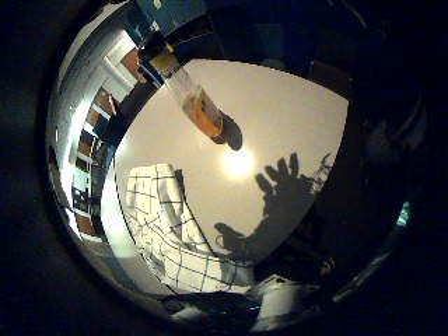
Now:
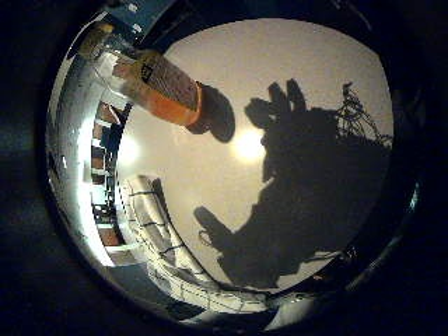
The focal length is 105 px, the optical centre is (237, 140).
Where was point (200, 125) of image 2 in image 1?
[220, 138]
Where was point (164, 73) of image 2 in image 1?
[208, 105]
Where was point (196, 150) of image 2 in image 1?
[217, 153]
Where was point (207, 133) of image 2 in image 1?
[226, 144]
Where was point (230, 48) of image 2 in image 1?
[243, 90]
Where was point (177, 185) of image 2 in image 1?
[198, 174]
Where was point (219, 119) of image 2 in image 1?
[233, 137]
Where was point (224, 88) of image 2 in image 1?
[238, 120]
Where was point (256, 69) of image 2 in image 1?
[257, 112]
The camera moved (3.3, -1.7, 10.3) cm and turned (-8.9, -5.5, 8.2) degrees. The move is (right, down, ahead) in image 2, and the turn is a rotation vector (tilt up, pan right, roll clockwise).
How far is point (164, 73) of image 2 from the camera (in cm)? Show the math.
Same point in image 1: (208, 105)
Lens distortion: too large to triangulate
Estimated depth ~ 9.1 cm
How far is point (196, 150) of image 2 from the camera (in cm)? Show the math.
Same point in image 1: (217, 153)
Lens distortion: small
Corrected for the turn = (217, 153) rotated by (8.9, 5.5, -8.2) degrees = (228, 139)
Shift in x = 228 - 196 = 32 px
Pixels from centre = 228 - 237 = -9 px
Depth = (focal length * move right - pixels from centre * move ahead) / shift = (105 * 3.3 - (-9) * 10.3) / 32 = (346.5 - (-92.7)) / 32 = 439.2 / 32 = 13.7 cm
